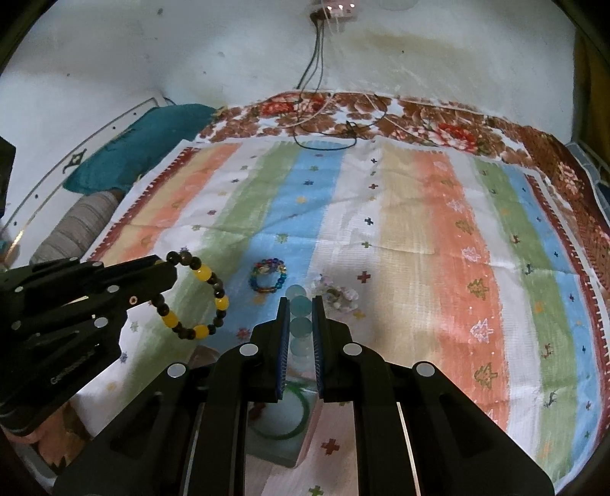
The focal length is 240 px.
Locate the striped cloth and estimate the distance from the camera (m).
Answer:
(419, 228), 0.379 m

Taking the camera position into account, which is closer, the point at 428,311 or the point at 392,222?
the point at 428,311

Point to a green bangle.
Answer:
(289,419)

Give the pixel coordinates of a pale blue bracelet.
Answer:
[299, 305]

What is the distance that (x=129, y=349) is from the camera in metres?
0.272

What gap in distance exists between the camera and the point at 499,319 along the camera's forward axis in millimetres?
249

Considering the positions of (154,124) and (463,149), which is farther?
(154,124)

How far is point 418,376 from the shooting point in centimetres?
6.2

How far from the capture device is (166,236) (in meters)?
0.444

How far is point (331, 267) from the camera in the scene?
0.351 metres

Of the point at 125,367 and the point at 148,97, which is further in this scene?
the point at 148,97

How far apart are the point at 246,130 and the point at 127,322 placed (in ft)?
2.426

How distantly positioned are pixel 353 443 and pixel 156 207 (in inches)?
25.91

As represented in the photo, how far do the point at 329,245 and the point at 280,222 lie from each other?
0.108 meters

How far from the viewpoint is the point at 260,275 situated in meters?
0.360

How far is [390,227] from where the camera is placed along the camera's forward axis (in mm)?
387

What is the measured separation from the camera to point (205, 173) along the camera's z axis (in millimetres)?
613

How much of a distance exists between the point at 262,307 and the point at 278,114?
782 millimetres

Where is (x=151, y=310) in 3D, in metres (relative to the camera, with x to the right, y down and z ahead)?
(-0.257, 0.102, 0.324)

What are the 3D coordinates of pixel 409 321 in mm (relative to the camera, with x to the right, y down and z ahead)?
(138, 94, 276)
